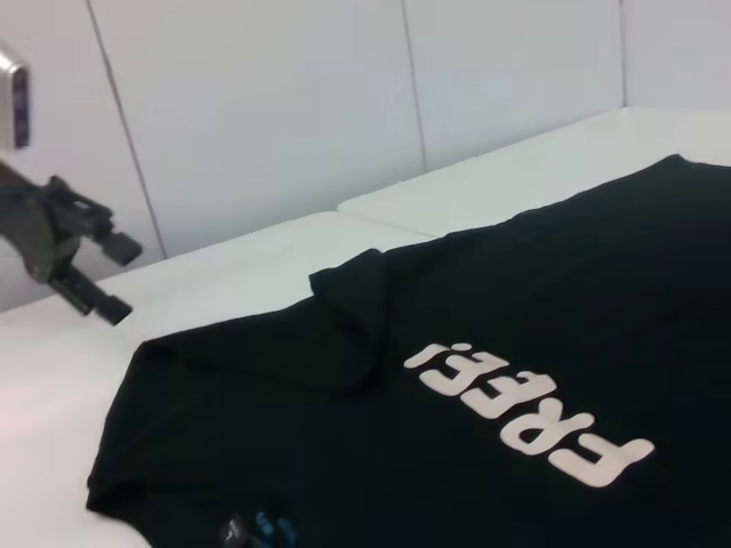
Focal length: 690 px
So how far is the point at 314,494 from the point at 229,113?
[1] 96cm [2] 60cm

2

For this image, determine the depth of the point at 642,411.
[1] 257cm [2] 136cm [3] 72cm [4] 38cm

4

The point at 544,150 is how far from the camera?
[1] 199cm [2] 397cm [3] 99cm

3

